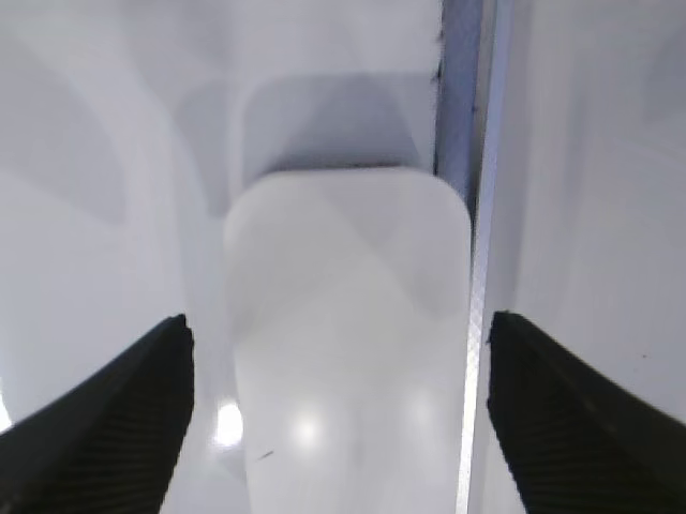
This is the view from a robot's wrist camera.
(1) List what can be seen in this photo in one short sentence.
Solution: There is a pale rounded rectangular object, a pale shiny surface around it, a long straight strip or edge beside it, and two dark gripper fingers.
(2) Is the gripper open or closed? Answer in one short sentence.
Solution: The gripper is open, with a wide gap between its two dark fingers.
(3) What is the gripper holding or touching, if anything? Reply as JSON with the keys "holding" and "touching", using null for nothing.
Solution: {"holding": null, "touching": null}
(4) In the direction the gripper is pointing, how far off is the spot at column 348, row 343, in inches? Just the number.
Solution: 0.5
